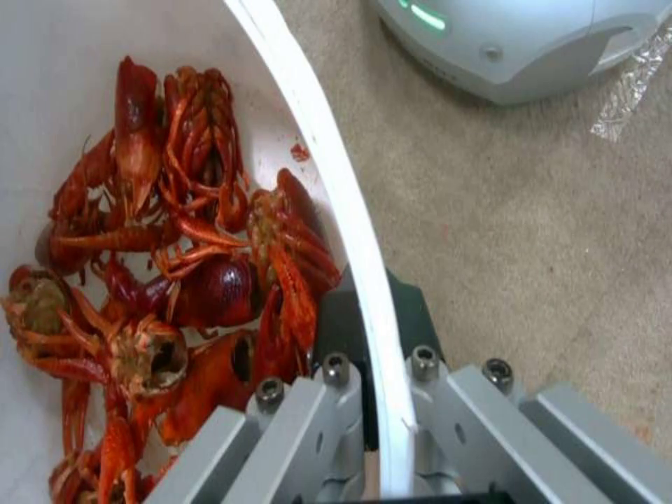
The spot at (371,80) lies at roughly 74cm from the camera.
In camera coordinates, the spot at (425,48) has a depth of 59cm.
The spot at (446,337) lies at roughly 72cm from the camera.
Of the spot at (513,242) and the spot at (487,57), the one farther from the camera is the spot at (513,242).
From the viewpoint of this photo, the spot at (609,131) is 62cm away.
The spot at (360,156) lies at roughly 75cm from the camera.
